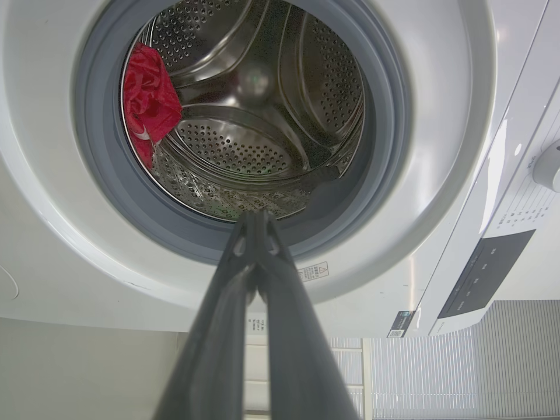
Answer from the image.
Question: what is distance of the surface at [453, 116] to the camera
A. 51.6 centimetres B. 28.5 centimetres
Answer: B

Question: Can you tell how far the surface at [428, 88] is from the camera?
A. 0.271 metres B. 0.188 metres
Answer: A

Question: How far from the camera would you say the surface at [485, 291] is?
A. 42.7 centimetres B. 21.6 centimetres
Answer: A

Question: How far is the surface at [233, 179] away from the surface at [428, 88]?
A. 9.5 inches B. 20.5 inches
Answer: B

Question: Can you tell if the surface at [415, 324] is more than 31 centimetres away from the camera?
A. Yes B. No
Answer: A

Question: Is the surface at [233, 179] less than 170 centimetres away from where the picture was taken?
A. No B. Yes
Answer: B

